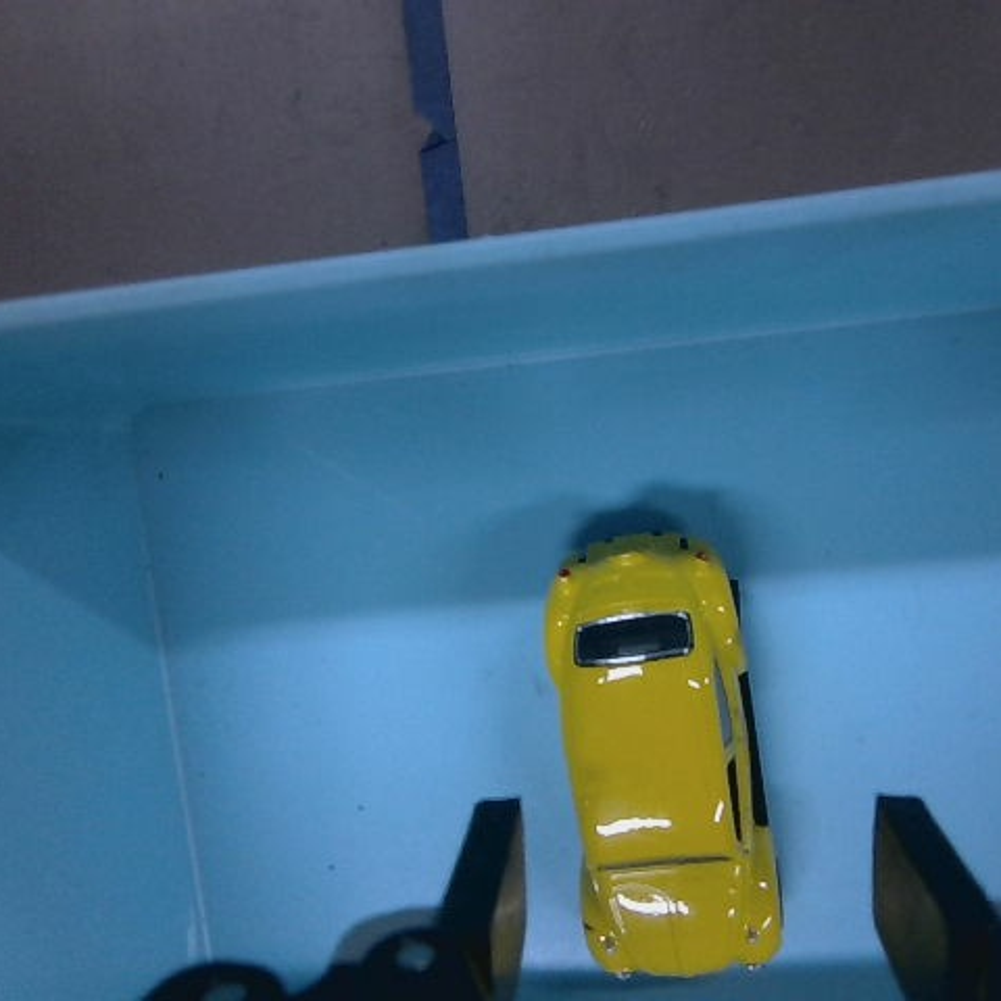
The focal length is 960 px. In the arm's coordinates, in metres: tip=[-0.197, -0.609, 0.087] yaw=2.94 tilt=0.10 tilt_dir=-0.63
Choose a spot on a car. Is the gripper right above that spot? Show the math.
Car: pixel (647, 657)
Going straight down, the gripper lands at: (704, 758)
Error right in the picture: about -0.011 m
Error up in the picture: about 0.021 m
Picture right, in the arm's axes = (cos(yaw), sin(yaw)) = (cos(2.94), sin(2.94)) = (-0.980, 0.200)
Picture up, in the arm's axes = (-sin(yaw), cos(yaw)) = (-0.200, -0.980)
Move = error right * picture right + error up * picture up = -0.011 * (-0.980, 0.200) + 0.021 * (-0.200, -0.980) = (0.007, -0.023) m
New position = tip + move = (-0.197, -0.609) + (0.007, -0.023) = (-0.190, -0.632) m
Length of the move = sqrt(0.007^2 + (-0.023)^2) = 0.024 m
Lined up (within 0.02 m)? 0.024 >= 0.02, so no
